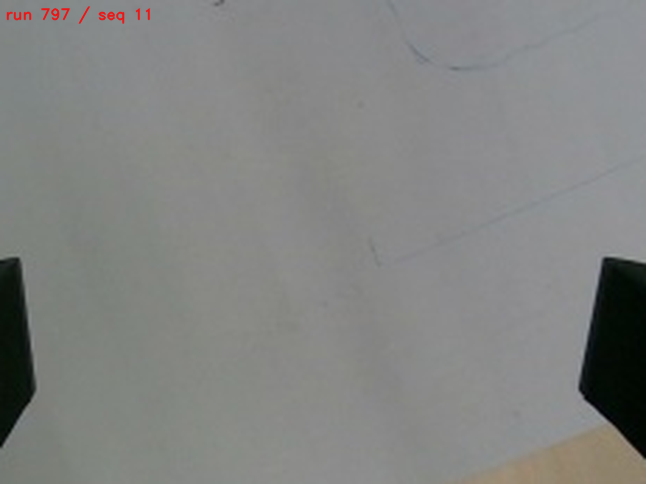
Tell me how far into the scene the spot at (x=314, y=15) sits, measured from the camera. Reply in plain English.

About 0.340m from the camera.

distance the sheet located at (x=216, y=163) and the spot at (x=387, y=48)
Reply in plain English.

Best guess: 0.115m.

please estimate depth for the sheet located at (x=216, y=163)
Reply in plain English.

That's 0.339m.

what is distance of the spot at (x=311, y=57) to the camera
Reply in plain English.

The camera is 0.342m from the spot at (x=311, y=57).

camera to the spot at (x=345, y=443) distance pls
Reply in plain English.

Its depth is about 0.367m.

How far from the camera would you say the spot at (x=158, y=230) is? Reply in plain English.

It's roughly 0.338m from the lens.

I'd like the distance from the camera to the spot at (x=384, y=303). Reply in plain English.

About 0.362m from the camera.

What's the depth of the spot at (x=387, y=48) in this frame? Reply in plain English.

About 0.348m.

